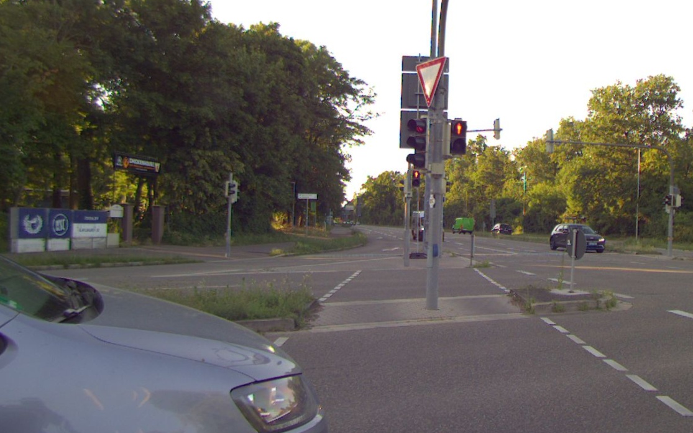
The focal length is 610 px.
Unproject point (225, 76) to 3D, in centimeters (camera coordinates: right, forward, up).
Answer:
(-685, 3709, 786)

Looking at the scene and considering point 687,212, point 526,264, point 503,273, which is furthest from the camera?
point 687,212

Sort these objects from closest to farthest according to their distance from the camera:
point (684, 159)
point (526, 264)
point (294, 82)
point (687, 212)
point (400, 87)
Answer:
1. point (526, 264)
2. point (400, 87)
3. point (294, 82)
4. point (687, 212)
5. point (684, 159)

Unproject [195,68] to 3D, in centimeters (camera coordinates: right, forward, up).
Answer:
(-801, 3477, 772)

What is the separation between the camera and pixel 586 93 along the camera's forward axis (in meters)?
73.4

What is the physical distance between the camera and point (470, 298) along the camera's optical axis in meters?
10.8

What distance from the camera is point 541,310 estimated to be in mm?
9648

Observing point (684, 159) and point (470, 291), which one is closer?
point (470, 291)

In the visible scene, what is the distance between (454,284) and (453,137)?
417 cm

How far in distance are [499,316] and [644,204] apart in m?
61.5

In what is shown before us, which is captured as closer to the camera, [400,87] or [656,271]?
[656,271]

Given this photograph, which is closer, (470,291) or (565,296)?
(565,296)

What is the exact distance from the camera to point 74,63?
27667mm

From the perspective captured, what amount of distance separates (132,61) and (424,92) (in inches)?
1103

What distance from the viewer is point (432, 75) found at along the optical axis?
976 centimetres

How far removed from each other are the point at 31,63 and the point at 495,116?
18308 mm

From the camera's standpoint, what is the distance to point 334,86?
6553cm

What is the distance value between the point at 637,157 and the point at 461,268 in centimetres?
5952

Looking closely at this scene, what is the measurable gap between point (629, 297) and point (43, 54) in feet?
80.8

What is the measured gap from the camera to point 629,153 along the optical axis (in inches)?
2694

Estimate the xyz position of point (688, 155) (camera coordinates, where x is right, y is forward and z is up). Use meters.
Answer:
(40.29, 67.33, 6.90)

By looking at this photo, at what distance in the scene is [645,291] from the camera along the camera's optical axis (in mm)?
12047

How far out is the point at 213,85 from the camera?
112 feet
